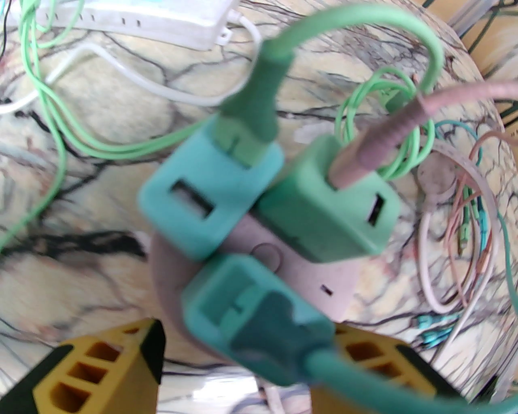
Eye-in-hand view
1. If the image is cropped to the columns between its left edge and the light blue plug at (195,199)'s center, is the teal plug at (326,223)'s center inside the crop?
no
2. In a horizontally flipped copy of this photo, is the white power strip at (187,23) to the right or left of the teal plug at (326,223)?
right
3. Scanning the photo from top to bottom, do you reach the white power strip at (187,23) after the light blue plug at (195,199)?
no
